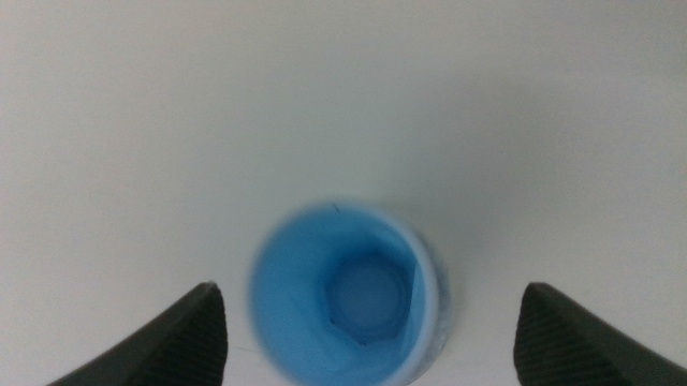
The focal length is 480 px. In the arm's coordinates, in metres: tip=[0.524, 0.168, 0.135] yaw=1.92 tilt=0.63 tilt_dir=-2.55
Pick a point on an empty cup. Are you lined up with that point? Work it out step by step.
Empty cup: at (349, 292)
Where the gripper would land if lowered straight down: (400, 326)
Offset right in the image: about -0.026 m
Offset up in the image: about 0.017 m
Image right, in the arm's axes = (cos(yaw), sin(yaw)) = (cos(1.92), sin(1.92)) = (-0.342, 0.940)
Image up, in the arm's axes = (-sin(yaw), cos(yaw)) = (-0.940, -0.342)
Move = offset right * image right + offset up * image up = -0.026 * (-0.342, 0.940) + 0.017 * (-0.940, -0.342) = (-0.007, -0.030) m
New position = tip + move = (0.524, 0.168) + (-0.007, -0.030) = (0.517, 0.138) m
Distance to move = sqrt((-0.007)^2 + (-0.030)^2) = 0.031 m
Lined up (within 0.02 m)? 0.031 >= 0.02, so no
